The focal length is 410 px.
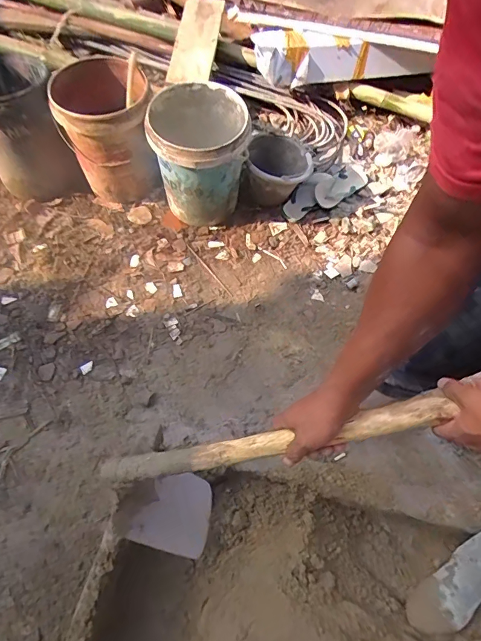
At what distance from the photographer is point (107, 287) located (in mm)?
1325

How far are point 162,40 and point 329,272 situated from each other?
1344 millimetres

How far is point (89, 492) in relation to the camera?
1.048m

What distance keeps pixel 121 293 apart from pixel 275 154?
30.02 inches

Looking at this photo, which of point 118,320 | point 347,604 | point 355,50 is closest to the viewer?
point 347,604

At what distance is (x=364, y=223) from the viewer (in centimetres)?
149.2

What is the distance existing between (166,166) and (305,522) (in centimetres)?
105.1

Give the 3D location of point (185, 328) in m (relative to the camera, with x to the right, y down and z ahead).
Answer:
(-0.170, 0.025, 1.274)

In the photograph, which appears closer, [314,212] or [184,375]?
[184,375]

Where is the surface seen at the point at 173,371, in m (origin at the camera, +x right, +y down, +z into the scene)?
(-0.198, 0.151, 1.210)

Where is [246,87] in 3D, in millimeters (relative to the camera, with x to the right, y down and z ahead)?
(25, -1014, 1774)

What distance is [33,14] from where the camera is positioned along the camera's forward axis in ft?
5.864

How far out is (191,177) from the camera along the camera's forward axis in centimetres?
122.6

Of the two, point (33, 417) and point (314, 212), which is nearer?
point (33, 417)

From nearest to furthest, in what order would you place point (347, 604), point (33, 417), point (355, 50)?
1. point (347, 604)
2. point (33, 417)
3. point (355, 50)

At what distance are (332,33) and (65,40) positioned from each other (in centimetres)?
123.1

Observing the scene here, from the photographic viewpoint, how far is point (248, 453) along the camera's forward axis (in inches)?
24.10

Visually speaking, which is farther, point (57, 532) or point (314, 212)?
point (314, 212)

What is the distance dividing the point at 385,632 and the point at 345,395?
61.5 centimetres

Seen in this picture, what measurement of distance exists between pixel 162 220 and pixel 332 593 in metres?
1.221

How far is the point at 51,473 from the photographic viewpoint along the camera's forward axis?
1.075 meters

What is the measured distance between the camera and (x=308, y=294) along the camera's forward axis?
137.2cm

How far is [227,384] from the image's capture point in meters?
1.198
